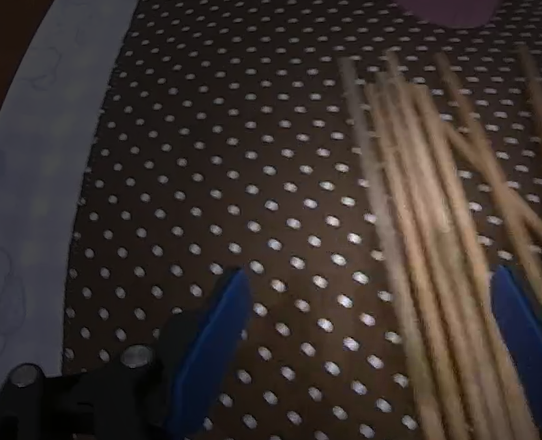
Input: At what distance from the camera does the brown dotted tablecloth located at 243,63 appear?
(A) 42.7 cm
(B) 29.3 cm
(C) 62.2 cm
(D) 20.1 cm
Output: D
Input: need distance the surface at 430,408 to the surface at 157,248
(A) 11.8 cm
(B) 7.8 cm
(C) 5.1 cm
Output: A
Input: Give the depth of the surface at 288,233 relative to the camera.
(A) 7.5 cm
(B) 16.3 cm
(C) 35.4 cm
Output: B
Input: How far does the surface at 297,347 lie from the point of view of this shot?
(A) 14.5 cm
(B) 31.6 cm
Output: A
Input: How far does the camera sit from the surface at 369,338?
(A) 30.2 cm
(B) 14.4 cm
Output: B
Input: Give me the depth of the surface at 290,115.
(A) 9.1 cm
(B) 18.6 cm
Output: B
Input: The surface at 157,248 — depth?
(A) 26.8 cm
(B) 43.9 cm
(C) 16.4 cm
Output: C
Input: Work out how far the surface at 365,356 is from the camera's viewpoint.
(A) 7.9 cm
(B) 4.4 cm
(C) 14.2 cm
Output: C
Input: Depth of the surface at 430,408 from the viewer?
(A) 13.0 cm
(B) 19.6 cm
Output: A
